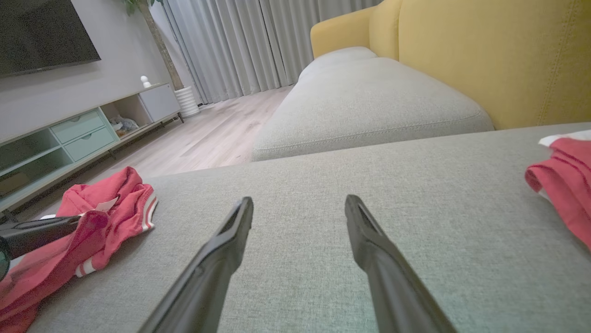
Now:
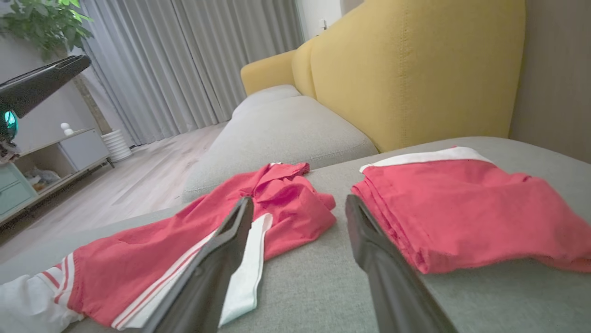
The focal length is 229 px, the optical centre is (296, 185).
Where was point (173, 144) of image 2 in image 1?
[236, 105]
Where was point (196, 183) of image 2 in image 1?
[266, 142]
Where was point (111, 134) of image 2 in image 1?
[183, 90]
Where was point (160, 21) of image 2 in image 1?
out of view
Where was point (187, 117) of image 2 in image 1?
[251, 79]
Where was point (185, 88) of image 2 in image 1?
[253, 48]
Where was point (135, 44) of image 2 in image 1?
[209, 0]
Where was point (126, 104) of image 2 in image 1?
[197, 62]
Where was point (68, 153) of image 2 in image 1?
[145, 105]
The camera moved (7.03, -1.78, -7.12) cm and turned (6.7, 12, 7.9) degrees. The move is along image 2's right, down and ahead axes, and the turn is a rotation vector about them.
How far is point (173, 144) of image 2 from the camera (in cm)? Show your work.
In image 1: (236, 105)
Lens distortion: small
Corrected for the turn = (236, 105) rotated by (-6.7, -12, -7.9) degrees = (174, 141)
Disparity in y = 141 - 144 = -3 px, too small to triangulate
Depth by eye ≈ 294.6 cm
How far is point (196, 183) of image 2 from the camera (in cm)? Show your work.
In image 1: (266, 142)
Lens distortion: small
Corrected for the turn = (266, 142) rotated by (-6.7, -12, -7.9) degrees = (212, 176)
Disparity in x = 212 - 196 = 16 px
Pixels from centre = 212 - 296 = -84 px
Depth = (focal length · move right - pixels from centre · move ahead) / disparity = (229 · 7.03 - (-84) · (-7.12)) / 16 = (1609.87 - 598.08) / 16 = 1011.79 / 16 = 63.2 cm
